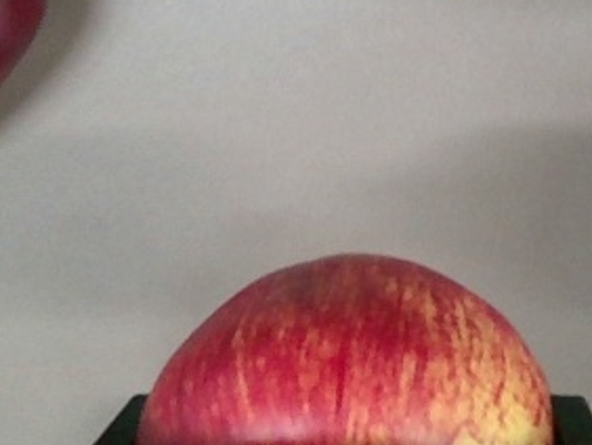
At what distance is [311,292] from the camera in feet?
0.43

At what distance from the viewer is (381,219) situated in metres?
0.30

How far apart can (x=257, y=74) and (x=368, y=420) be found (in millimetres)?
196

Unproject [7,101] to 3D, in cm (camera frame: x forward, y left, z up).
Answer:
(31.7, 10.7, 4.6)

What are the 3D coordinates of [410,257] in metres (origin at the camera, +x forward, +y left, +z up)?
(0.307, -0.044, -0.013)

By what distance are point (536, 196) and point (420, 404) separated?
18.9 centimetres

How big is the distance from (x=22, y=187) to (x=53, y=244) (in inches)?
0.99

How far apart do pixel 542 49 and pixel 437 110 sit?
0.139 feet

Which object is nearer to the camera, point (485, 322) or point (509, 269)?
point (485, 322)

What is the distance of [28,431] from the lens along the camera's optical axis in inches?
14.58

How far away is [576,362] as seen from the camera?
0.31 metres

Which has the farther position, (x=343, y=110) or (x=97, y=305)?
(x=97, y=305)

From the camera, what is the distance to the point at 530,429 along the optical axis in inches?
4.82

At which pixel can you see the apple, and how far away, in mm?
[343, 441], 116 mm

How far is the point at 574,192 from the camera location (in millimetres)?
286

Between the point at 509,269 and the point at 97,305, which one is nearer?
the point at 509,269

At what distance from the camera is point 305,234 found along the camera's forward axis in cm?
31.2

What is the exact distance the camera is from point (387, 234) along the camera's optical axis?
305mm
